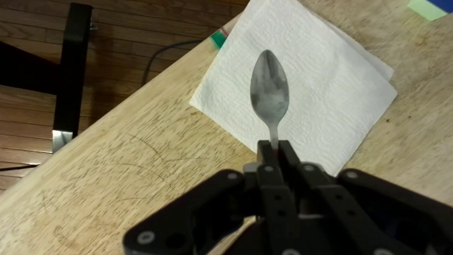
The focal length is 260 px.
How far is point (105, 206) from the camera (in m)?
0.249
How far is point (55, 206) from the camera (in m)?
0.245
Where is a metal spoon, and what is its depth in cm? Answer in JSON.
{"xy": [269, 89], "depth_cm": 17.5}
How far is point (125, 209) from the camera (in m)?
0.250
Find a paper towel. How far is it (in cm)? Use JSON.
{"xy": [342, 92], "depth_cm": 26.9}
